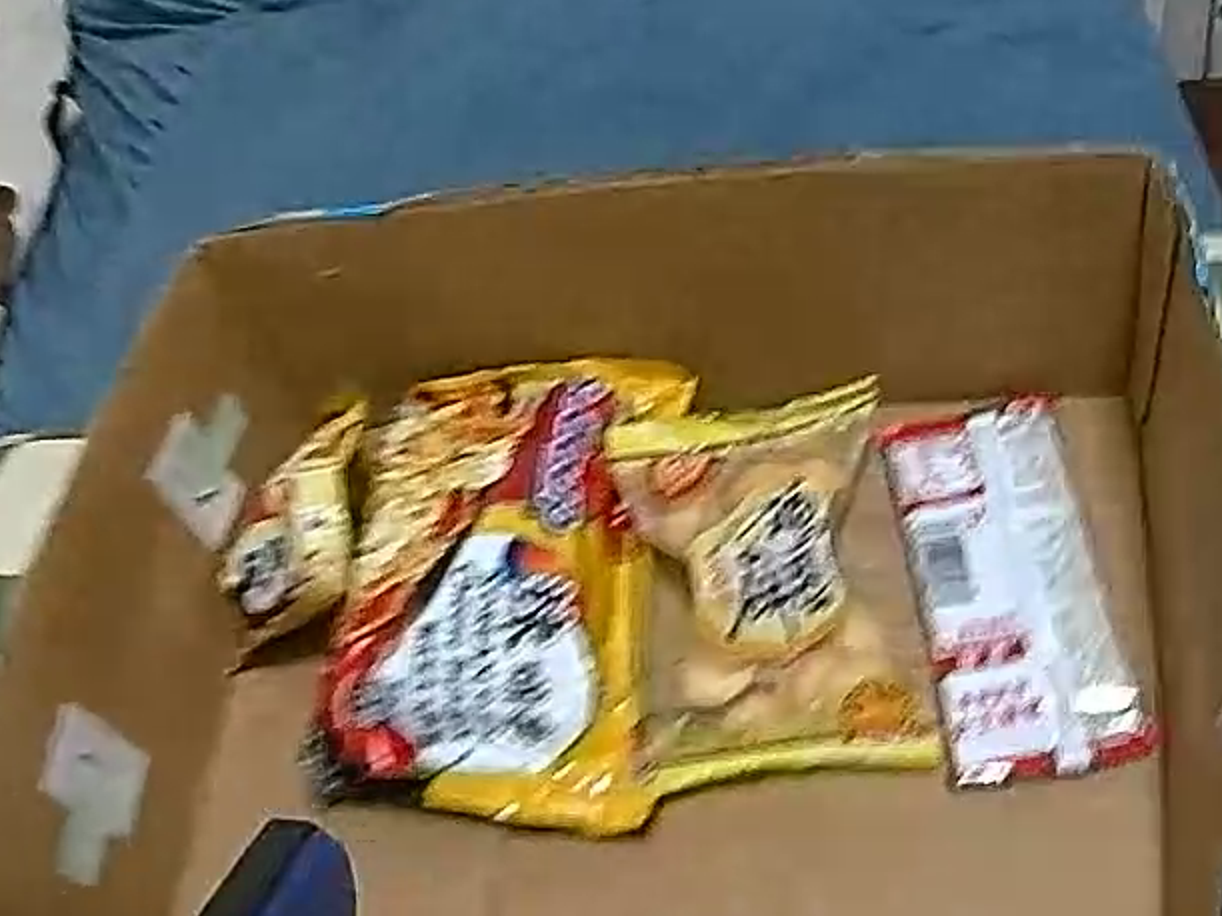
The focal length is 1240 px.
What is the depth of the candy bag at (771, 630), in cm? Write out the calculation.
True size ~ 11.1 cm
Edge pixels: (736, 414), (795, 769)
Size in pixels = sqrt((795 - 736)**2 + (769 - 414)**2) = 360 px
Distance from the camera = focal length * true size / size in pixels = 1240 * 11.1 / 360 = 38.2 cm
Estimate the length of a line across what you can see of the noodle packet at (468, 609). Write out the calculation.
True size ~ 9.4 cm
Edge pixels: (345, 614), (645, 604)
Size in pixels = sqrt((645 - 345)**2 + (614 - 604)**2) = 300 px
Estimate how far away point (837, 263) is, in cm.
37.4
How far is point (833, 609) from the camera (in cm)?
34.8
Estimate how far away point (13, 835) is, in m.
0.29
